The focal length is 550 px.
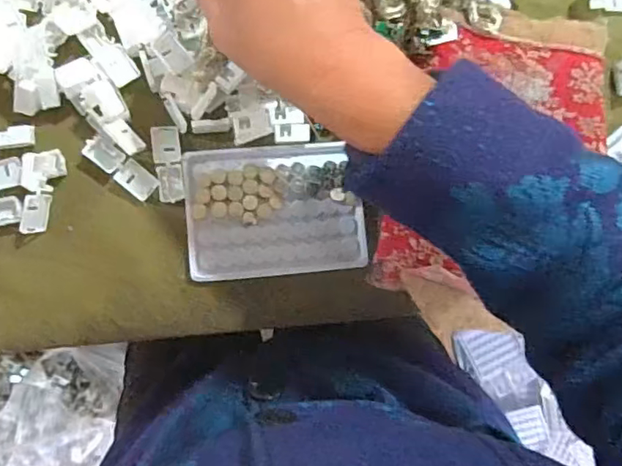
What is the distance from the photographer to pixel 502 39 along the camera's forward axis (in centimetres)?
41.3

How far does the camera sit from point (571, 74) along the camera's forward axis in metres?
0.426

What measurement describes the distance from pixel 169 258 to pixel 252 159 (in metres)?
0.093

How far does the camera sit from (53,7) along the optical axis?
36.8 cm

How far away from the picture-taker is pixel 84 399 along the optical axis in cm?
85.2

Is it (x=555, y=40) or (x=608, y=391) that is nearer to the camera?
(x=608, y=391)

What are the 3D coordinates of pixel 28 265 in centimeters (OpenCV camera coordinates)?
(-19.6, 2.2, 37.0)

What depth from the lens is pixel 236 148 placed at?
39.9 centimetres

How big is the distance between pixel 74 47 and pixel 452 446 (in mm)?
349

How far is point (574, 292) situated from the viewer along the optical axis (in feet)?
0.866

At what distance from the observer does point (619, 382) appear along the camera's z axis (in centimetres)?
25.3

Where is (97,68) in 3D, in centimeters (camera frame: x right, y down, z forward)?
(-15.0, -11.6, 37.3)

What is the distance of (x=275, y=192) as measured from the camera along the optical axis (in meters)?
0.397

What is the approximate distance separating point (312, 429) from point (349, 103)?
179 mm

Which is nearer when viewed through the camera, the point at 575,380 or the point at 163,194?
the point at 575,380

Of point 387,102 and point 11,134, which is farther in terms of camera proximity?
point 11,134

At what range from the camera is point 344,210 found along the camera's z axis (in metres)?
0.410

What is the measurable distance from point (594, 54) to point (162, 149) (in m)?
0.333

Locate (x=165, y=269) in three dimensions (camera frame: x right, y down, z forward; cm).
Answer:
(-10.4, 2.6, 38.5)

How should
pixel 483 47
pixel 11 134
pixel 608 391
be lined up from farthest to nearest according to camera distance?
pixel 483 47, pixel 11 134, pixel 608 391

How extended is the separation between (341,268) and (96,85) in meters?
0.216

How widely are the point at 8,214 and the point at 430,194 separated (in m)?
0.284

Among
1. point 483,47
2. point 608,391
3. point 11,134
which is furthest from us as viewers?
point 483,47
